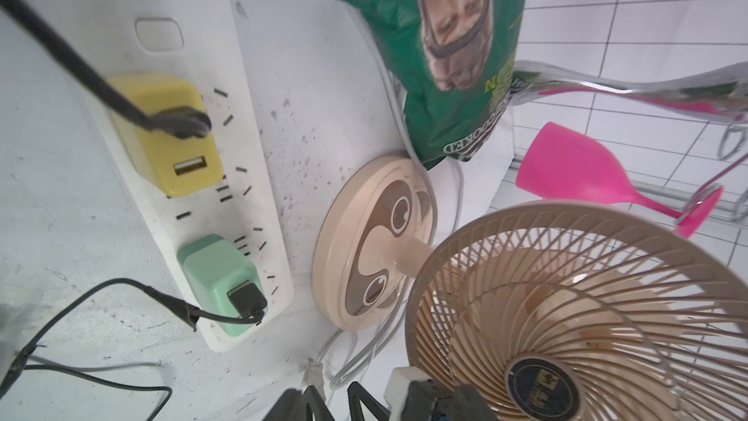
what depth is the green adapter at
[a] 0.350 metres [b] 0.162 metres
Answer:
b
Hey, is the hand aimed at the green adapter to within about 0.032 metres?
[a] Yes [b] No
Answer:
b
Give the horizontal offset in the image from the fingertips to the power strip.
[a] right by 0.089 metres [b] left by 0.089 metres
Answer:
b
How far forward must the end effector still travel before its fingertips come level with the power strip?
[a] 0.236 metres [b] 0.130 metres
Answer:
b
